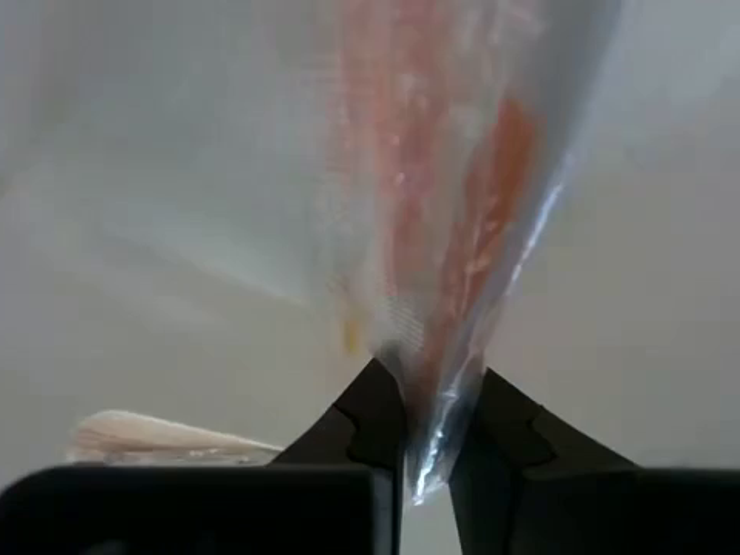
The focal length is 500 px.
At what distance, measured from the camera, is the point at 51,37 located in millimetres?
104

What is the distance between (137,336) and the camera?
0.180 metres

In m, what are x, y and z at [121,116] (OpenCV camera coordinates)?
(-0.058, -0.038, 0.117)

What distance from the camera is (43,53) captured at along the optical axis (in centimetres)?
10.6

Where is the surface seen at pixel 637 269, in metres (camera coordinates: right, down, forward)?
(0.086, -0.003, 0.160)

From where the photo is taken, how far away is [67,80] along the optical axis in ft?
0.363

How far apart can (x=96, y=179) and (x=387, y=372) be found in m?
0.095

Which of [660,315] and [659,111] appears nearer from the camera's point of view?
[659,111]

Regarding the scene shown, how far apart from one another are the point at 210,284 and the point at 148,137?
0.051 meters

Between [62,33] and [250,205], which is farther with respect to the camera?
[250,205]

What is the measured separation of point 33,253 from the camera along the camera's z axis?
14.9 cm

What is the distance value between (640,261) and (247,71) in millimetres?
128

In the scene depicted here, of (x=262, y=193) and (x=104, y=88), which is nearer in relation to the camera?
(x=104, y=88)

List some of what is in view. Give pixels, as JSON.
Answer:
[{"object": "orange toothbrush", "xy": [430, 232]}]

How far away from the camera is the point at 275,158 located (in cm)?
12.4

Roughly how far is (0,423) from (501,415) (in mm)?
240

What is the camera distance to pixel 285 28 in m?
0.102

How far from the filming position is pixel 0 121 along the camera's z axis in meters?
0.117
